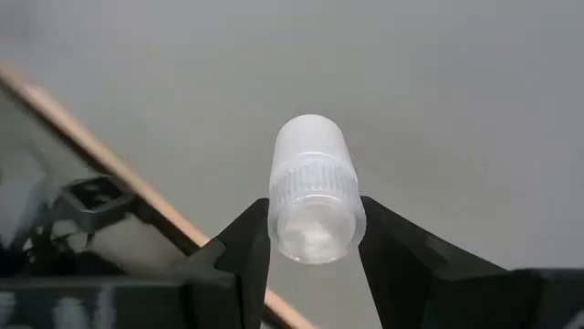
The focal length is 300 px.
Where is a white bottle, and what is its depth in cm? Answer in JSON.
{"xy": [313, 186], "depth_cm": 8.9}
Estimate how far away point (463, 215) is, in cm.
17.6
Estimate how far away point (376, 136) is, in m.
0.191
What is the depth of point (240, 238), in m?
0.073
